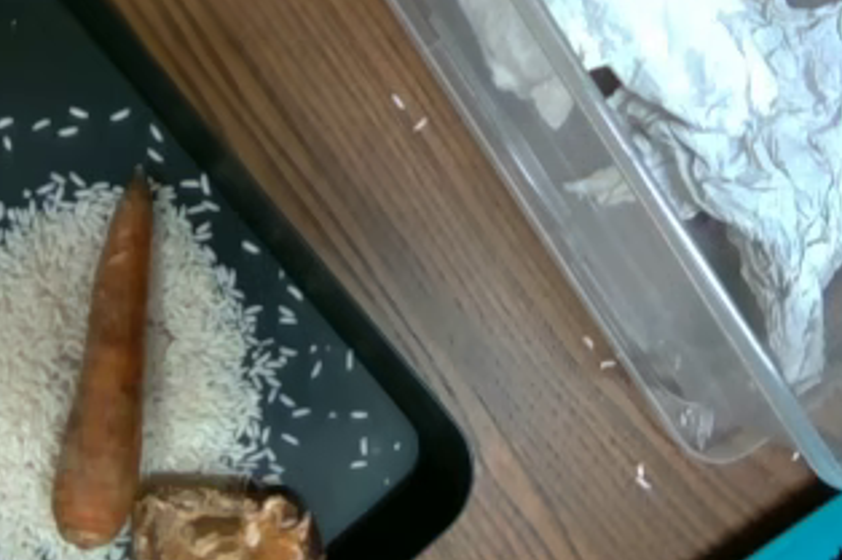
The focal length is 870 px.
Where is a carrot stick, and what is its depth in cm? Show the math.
Location: (97, 478)
Opposite edges: (83, 547), (152, 203)
Size in pixels = √((152 - 83)² + (547 - 203)²) = 351 px
Real size ≈ 11.7 cm
Depth = focal length · real size / size in pixels = 870 · 11.7 / 351 = 29.0 cm
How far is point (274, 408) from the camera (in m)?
0.320
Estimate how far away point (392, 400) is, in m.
0.330
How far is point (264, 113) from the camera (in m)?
0.321
